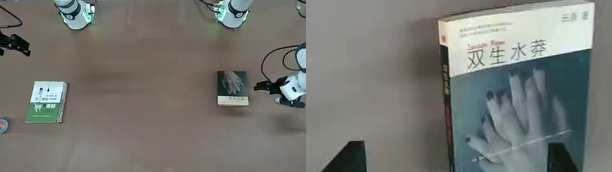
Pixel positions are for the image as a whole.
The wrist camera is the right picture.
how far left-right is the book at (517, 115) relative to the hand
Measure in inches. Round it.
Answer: 2 in to the right
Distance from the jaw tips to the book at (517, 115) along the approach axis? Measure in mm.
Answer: 160 mm
